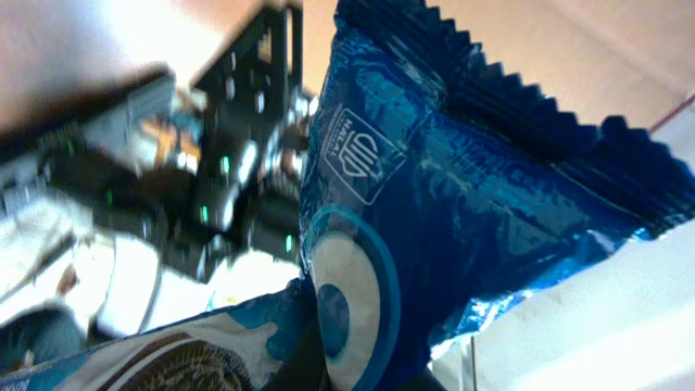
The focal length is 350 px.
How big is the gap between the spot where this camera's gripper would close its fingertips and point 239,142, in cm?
20.1

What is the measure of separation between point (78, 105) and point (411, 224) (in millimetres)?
432

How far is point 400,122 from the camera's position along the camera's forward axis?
7.7 cm

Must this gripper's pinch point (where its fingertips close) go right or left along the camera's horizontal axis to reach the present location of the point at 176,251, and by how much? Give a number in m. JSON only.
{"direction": "left", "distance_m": 0.164}

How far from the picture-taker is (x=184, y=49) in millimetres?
493

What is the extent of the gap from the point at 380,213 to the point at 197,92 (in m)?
0.218

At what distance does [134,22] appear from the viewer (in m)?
0.375

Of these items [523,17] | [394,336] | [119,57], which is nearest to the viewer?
[394,336]

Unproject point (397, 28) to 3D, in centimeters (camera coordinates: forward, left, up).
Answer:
(7.7, -1.0, 3.7)

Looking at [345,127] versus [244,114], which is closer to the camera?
[345,127]

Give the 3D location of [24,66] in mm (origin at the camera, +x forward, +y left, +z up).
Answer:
(286, 266, 106)

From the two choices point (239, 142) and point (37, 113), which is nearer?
point (239, 142)

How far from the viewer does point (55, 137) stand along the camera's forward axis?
35.1 centimetres

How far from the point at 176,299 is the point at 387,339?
42.3 centimetres

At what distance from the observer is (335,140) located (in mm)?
82

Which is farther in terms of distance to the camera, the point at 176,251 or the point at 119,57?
the point at 119,57

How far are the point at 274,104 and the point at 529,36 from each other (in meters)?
0.589

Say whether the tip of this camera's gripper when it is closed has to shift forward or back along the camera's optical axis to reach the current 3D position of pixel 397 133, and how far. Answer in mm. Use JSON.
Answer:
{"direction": "back", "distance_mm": 19}

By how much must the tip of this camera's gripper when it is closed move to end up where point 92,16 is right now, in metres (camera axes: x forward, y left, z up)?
(0.227, 0.236, 0.199)

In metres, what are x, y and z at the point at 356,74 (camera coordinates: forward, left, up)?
(0.079, -0.002, 0.027)

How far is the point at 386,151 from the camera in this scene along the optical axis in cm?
7.7

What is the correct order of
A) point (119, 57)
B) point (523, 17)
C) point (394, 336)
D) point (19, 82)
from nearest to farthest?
point (394, 336), point (19, 82), point (119, 57), point (523, 17)

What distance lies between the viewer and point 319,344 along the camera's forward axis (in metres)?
0.069

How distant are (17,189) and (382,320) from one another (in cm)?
41.8

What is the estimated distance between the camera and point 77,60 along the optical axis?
33.3cm

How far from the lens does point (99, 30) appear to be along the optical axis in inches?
13.30

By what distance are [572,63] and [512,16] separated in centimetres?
15.3
